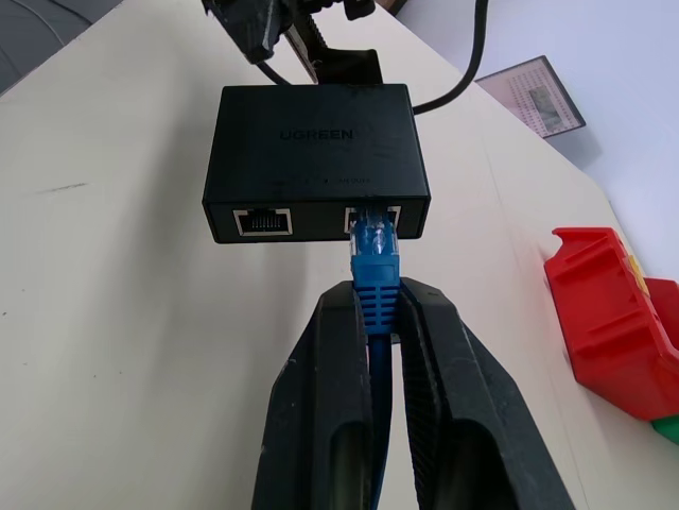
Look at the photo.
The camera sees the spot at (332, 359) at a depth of 67 millimeters.
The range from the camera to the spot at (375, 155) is 124 millimeters.
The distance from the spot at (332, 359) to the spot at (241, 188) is 64 millimeters.
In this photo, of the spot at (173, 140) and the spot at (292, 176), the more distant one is the spot at (173, 140).
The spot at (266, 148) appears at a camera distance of 123 millimeters.
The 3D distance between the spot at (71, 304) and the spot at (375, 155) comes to 130 millimeters.
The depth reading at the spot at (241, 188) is 114 millimeters.
